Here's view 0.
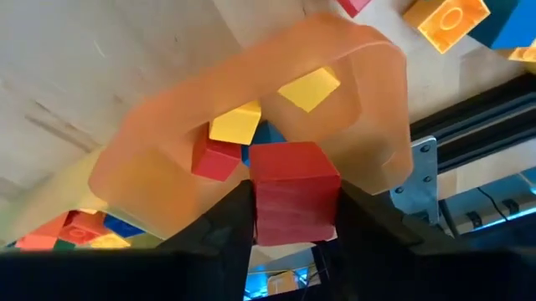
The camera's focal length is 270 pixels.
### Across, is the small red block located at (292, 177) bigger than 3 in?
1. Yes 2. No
2.

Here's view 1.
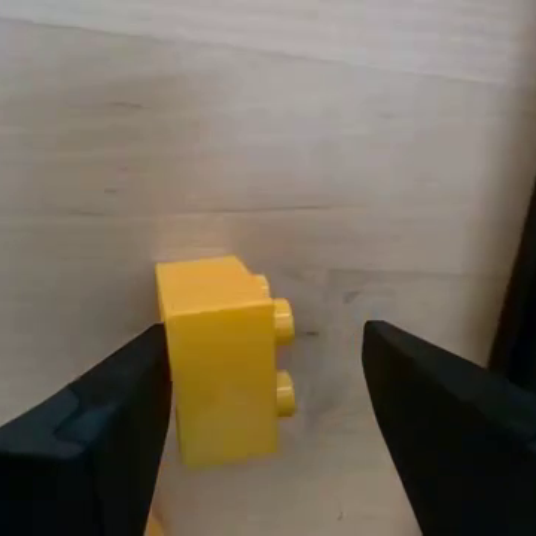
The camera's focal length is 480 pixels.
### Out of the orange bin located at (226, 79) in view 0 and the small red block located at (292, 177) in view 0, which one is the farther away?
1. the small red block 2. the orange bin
2.

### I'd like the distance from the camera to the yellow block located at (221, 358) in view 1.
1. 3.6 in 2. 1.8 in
1.

